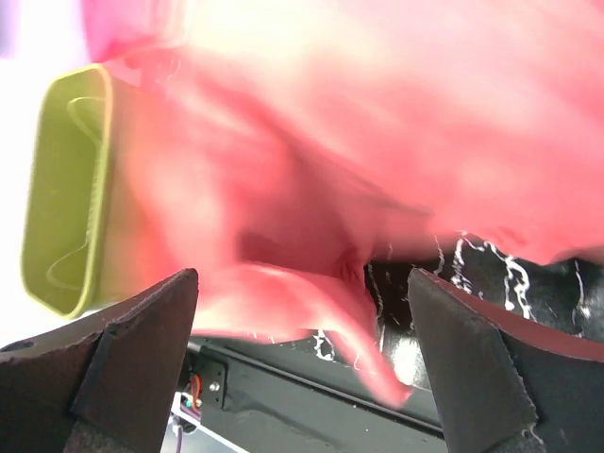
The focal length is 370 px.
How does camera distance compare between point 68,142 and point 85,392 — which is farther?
point 68,142

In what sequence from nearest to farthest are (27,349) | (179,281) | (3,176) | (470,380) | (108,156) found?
(27,349) → (470,380) → (179,281) → (108,156) → (3,176)

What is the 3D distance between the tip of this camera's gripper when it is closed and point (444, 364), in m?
0.061

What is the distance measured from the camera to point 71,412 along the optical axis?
70 mm

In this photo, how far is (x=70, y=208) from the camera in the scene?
0.726 m

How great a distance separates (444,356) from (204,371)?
54.7cm

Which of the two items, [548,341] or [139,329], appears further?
[139,329]

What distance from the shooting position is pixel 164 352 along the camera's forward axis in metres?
0.116

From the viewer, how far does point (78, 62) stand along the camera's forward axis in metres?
0.730

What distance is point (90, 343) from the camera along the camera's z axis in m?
0.078

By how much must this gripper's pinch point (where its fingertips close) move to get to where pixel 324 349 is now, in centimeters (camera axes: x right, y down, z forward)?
(2.5, 13.1, 31.8)

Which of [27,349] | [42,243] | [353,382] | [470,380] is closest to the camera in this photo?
[27,349]

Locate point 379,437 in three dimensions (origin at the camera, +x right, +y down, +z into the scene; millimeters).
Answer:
(84, 233, 413)

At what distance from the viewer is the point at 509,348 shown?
0.077 metres

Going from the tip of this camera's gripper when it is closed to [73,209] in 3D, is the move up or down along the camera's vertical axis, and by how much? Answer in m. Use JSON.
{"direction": "up", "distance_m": 0.062}

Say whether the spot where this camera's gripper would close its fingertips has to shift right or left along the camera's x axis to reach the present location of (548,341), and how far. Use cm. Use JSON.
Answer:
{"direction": "right", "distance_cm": 5.3}

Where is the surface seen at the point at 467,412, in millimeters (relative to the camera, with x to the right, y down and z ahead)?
(43, 48, 97)

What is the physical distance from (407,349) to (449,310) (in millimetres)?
322

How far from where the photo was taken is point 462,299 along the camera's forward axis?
0.358 ft

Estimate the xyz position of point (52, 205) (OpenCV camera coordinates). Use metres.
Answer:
(-0.485, -0.048, 0.700)

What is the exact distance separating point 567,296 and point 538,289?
0.074 feet

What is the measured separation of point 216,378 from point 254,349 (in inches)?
3.53

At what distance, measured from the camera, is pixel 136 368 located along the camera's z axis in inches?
3.83

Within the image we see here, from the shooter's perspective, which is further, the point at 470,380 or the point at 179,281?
the point at 179,281

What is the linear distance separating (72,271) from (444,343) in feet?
2.578

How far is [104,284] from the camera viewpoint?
51.9 cm
